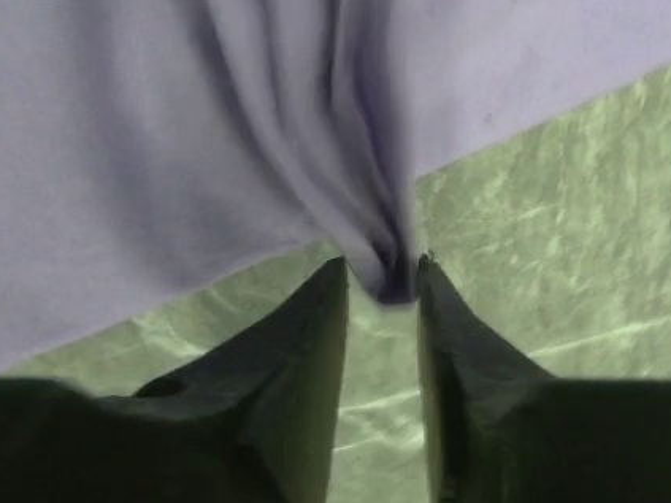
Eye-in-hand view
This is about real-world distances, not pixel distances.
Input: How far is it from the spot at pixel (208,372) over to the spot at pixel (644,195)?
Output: Estimated: 221 mm.
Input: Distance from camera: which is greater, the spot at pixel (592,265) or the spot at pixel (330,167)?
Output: The spot at pixel (592,265) is more distant.
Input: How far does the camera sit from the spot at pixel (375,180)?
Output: That's 165 mm.
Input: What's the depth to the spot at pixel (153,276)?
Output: Looks like 171 mm.
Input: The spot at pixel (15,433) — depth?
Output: Maybe 36 mm.
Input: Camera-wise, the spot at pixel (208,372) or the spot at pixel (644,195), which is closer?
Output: It's the spot at pixel (208,372).
